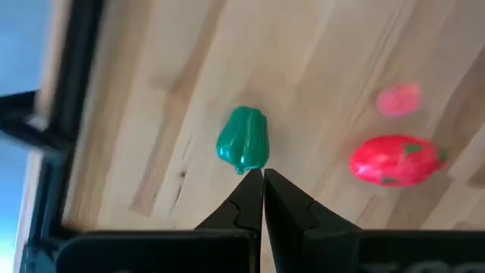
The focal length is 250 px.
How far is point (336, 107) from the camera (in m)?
0.220
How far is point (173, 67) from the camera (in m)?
0.210
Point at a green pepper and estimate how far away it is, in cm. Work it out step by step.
Position in the image: (242, 148)
Opposite edges: (242, 106), (242, 173)
Size in pixels = 173 - 106 = 67 px
Real size ≈ 5.8 cm
Depth = focal length · real size / size in pixels = 250 · 5.8 / 67 = 21.6 cm
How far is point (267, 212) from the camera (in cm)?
9.2
